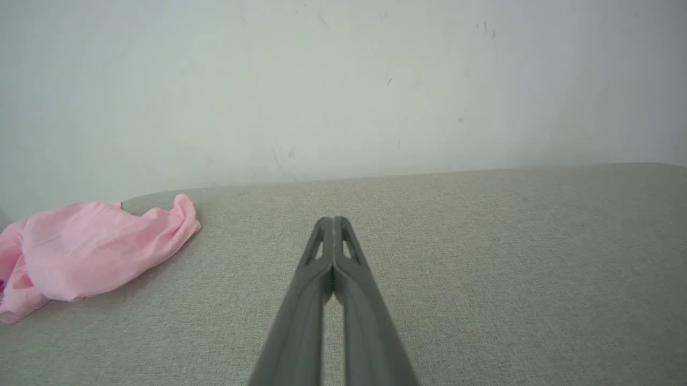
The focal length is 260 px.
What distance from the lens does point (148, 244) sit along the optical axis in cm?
28.1

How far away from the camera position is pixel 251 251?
296 millimetres

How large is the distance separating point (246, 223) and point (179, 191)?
21.2 centimetres

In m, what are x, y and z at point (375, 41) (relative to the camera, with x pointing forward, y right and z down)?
(0.456, 0.058, -0.252)

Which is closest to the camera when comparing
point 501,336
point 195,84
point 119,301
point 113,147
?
point 501,336

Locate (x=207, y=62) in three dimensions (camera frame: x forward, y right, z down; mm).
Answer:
(462, -235, -219)

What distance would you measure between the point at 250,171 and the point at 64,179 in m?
0.429

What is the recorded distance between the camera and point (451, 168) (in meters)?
0.608

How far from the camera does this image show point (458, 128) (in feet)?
1.823

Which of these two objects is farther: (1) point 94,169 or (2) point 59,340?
(1) point 94,169

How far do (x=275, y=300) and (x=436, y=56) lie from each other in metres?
0.471

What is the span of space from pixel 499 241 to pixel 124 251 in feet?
1.276

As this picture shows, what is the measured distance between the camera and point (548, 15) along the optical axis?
44.1 centimetres

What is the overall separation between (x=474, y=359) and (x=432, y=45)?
46.9cm

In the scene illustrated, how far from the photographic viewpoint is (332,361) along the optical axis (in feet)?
0.641

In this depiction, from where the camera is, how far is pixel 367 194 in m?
0.388

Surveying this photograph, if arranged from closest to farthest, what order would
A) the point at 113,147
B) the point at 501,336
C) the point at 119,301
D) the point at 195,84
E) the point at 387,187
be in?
1. the point at 501,336
2. the point at 119,301
3. the point at 387,187
4. the point at 195,84
5. the point at 113,147

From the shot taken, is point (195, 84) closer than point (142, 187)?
Yes

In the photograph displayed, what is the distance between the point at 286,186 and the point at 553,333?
1.196 ft

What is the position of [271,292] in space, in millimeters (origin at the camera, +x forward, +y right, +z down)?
(248, -66, 99)

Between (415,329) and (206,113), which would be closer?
(415,329)

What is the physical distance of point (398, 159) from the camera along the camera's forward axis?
1.934ft

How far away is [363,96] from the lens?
0.508 m
